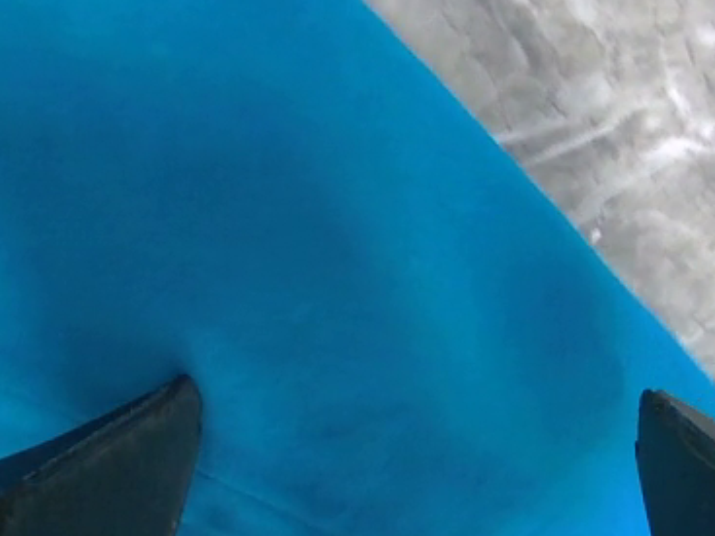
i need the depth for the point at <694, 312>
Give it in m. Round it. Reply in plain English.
The point at <694, 312> has a depth from the camera of 0.17 meters.
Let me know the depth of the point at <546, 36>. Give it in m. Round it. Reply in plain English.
The point at <546, 36> sits 0.14 meters from the camera.
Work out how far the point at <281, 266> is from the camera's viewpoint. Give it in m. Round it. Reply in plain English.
The point at <281, 266> sits 0.15 meters from the camera.
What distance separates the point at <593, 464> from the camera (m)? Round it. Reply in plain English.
The scene depth at the point at <593, 464> is 0.19 meters.
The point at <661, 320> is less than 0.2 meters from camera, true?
Yes.
